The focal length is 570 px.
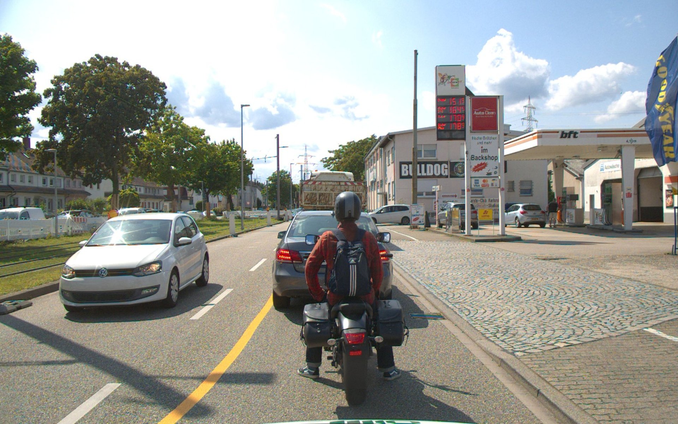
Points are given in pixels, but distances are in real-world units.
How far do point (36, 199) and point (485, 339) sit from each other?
6908 cm

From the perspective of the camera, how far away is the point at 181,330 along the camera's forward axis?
23.5 ft

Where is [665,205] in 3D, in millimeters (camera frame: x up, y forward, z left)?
(228, 38266, -21527)

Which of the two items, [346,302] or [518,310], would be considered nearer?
[346,302]

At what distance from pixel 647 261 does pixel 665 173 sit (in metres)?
27.7

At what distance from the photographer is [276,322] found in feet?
25.4

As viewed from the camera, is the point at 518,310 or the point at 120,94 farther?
the point at 120,94

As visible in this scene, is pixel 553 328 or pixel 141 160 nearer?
pixel 553 328

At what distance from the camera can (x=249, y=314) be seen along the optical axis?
27.3 feet

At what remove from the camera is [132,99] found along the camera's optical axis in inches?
1539

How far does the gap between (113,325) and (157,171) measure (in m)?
48.6

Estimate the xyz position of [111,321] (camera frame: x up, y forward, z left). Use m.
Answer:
(-1.52, 8.07, 3.29)

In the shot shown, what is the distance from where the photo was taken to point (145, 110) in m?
41.4

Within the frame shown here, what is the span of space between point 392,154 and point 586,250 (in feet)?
115

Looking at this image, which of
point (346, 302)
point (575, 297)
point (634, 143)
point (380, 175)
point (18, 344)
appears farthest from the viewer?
point (380, 175)

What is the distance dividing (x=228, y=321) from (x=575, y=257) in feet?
36.7

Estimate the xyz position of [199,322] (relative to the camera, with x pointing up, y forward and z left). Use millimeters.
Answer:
(-1465, 7715, 1961)

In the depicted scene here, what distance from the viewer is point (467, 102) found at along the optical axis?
25.6m

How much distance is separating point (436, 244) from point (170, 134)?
42.7 metres

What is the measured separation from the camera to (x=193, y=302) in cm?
936

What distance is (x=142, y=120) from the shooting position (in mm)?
42253

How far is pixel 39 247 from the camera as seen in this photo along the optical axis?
25255mm

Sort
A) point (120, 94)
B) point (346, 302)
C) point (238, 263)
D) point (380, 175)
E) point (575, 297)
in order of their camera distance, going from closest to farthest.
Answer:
point (346, 302) < point (575, 297) < point (238, 263) < point (120, 94) < point (380, 175)
